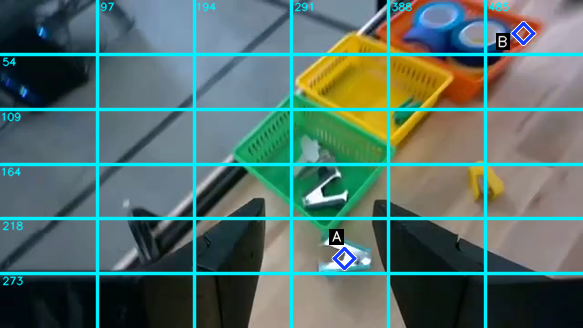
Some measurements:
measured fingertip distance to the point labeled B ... 38.9 centimeters.
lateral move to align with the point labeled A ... Right by 4.2 centimeters.
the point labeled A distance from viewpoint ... 30.4 centimeters.
